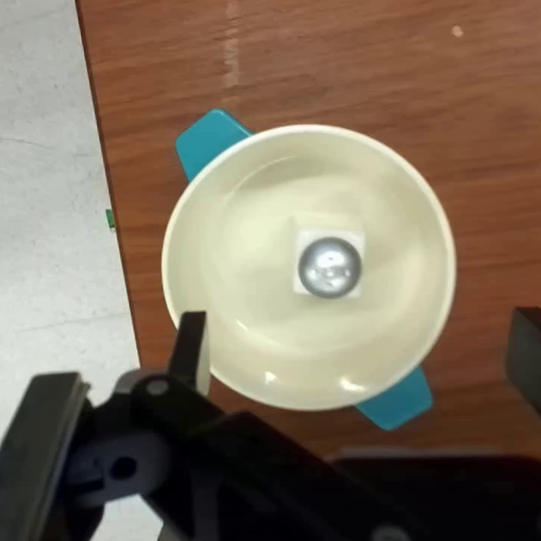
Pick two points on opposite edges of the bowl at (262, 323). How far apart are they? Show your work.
Real size ~ 12.5 cm
Edge pixels: (221, 153), (400, 381)
Size in the image = sqrt((400 - 221)**2 + (381 - 153)**2) = 290 px
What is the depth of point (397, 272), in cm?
28.4
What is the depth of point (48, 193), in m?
1.085
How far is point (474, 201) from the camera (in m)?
0.281
